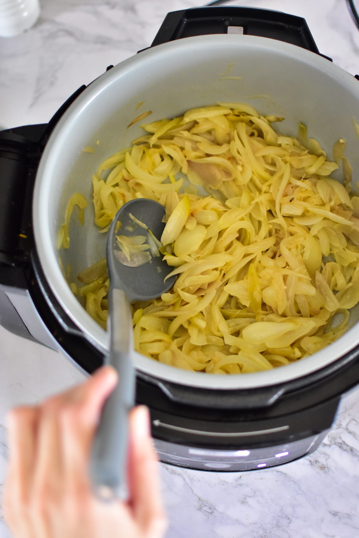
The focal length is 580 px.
The gray silicone spoon located at (122, 342) lies at roughly 0.444 m from the camera.
